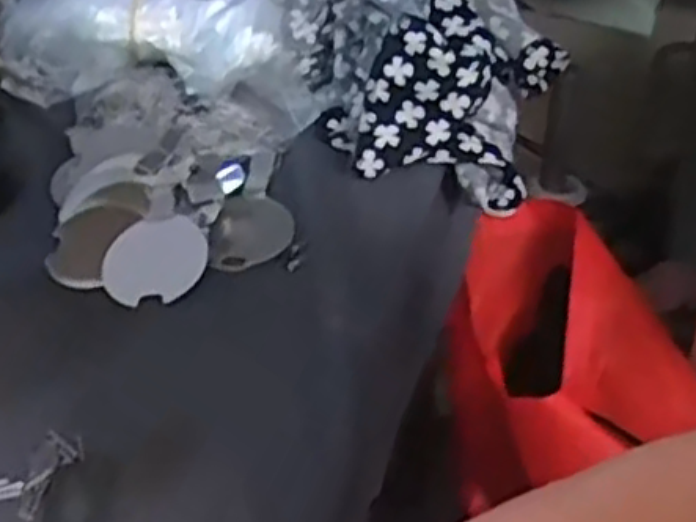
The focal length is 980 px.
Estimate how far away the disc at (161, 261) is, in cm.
51.4
